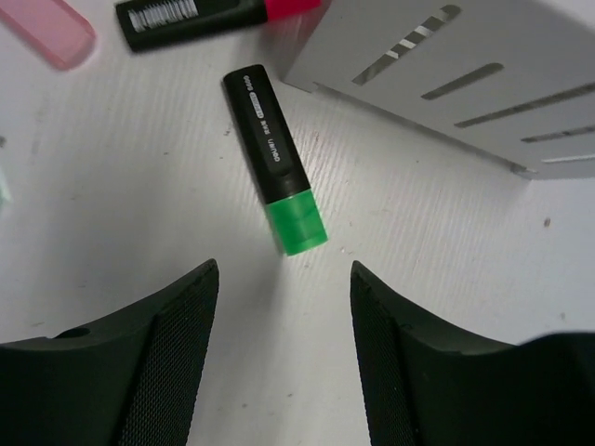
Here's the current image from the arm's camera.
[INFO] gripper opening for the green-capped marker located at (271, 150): 26 millimetres
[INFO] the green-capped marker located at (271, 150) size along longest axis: 103 millimetres
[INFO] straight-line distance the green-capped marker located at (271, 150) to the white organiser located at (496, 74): 109 millimetres
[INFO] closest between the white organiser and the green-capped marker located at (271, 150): the white organiser
